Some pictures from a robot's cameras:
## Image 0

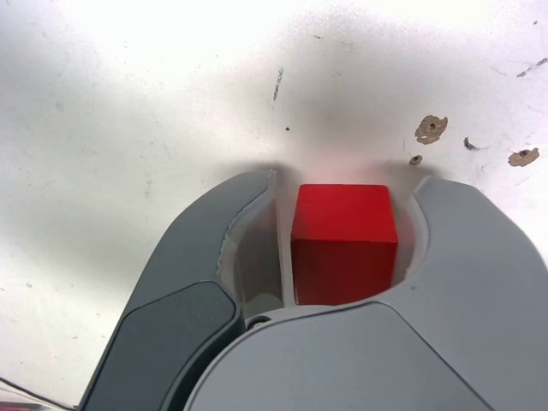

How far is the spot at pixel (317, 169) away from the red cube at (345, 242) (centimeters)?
4.5 centimetres
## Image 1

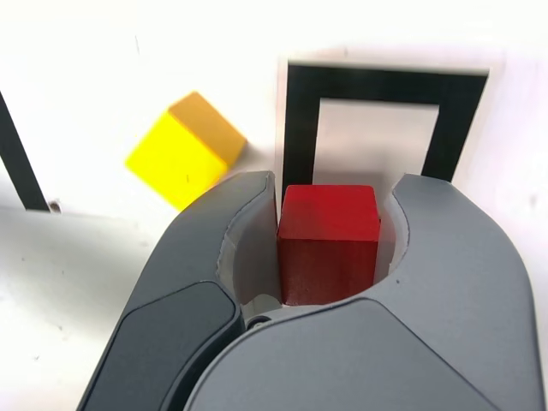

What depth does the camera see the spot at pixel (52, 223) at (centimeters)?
24.8 centimetres
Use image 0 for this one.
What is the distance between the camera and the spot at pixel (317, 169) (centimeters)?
15.2 centimetres
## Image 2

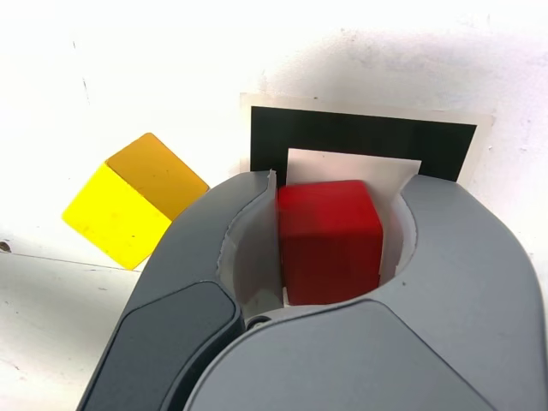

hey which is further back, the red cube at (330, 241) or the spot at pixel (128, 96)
the spot at pixel (128, 96)
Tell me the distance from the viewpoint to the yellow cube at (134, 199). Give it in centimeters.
13.4 centimetres
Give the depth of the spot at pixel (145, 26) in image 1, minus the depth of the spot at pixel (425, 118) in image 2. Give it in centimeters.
2.5 centimetres
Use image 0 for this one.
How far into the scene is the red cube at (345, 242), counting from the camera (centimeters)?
11.9 centimetres
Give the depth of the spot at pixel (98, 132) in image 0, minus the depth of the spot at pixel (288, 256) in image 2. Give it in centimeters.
3.1 centimetres
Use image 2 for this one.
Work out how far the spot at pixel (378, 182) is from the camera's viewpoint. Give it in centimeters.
16.0 centimetres
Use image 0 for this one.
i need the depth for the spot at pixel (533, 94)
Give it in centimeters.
12.1 centimetres
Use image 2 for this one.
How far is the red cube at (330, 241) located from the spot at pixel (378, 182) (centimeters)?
5.2 centimetres
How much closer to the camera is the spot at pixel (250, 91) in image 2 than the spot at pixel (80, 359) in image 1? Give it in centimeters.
20.0 centimetres
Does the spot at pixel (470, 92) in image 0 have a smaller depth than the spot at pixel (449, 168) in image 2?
yes
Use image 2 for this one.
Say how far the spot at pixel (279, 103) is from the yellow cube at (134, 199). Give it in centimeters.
7.4 centimetres
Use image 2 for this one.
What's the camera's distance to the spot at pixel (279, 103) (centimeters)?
14.7 centimetres
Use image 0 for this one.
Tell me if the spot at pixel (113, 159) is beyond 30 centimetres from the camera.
no
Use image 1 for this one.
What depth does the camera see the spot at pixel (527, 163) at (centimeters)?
18.0 centimetres
